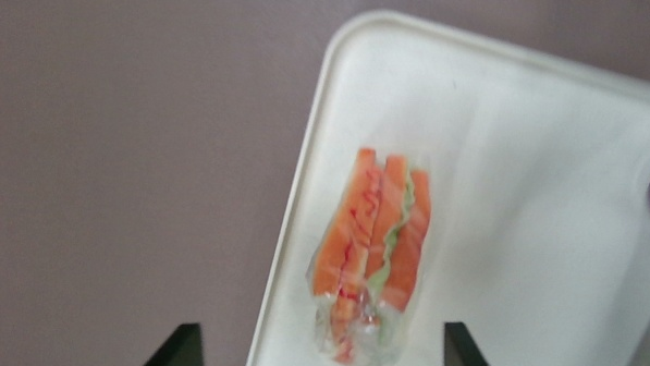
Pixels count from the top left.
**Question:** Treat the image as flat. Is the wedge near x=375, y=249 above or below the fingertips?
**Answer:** above

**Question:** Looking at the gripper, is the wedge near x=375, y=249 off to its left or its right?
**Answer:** right

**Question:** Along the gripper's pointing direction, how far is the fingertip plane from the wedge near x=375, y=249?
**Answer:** about 0.096 m

